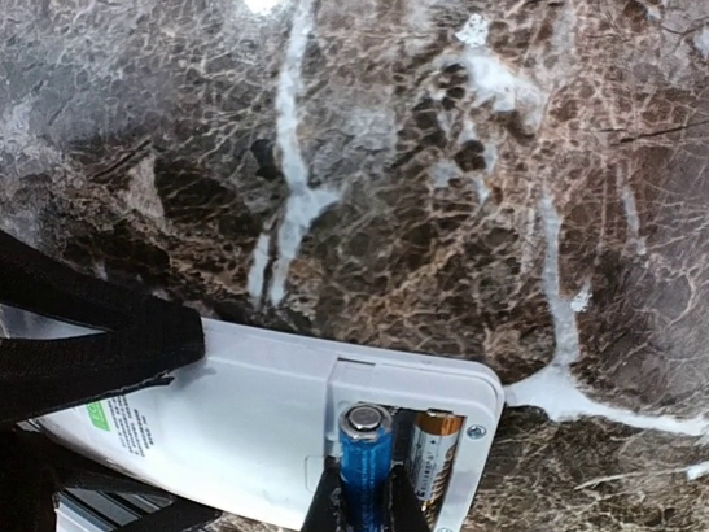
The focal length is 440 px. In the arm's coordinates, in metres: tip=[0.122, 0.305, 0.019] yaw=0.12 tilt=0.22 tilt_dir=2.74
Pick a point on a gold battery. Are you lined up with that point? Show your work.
Gold battery: at (436, 434)
Where the gripper would land: (364, 484)
Offset right in the image ≈ 0.014 m
Offset up in the image ≈ 0.019 m
Image right, in the arm's axes = (cos(yaw), sin(yaw)) = (cos(0.12), sin(0.12)) = (0.993, 0.120)
Image up, in the arm's axes = (-sin(yaw), cos(yaw)) = (-0.120, 0.993)
Move = offset right * image right + offset up * image up = 0.014 * (0.993, 0.120) + 0.019 * (-0.120, 0.993) = (0.012, 0.021) m
New position = tip + move = (0.122, 0.305) + (0.012, 0.021) = (0.134, 0.326) m
Distance to move = sqrt(0.012^2 + 0.021^2) = 0.024 m
Lined up (within 0.02 m)? 0.024 >= 0.02, so no
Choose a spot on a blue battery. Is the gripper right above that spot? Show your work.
Blue battery: at (364, 423)
Where the gripper would land: (364, 484)
Offset right in the image ≈ 0.001 m
Offset up in the image ≈ 0.025 m
Image right, in the arm's axes = (cos(yaw), sin(yaw)) = (cos(0.12), sin(0.12)) = (0.993, 0.120)
Image up, in the arm's axes = (-sin(yaw), cos(yaw)) = (-0.120, 0.993)
Move = offset right * image right + offset up * image up = 0.001 * (0.993, 0.120) + 0.025 * (-0.120, 0.993) = (-0.002, 0.025) m
New position = tip + move = (0.122, 0.305) + (-0.002, 0.025) = (0.120, 0.330) m
Distance to move = sqrt((-0.002)^2 + 0.025^2) = 0.025 m
Lined up (within 0.02 m)? 0.025 >= 0.02, so no
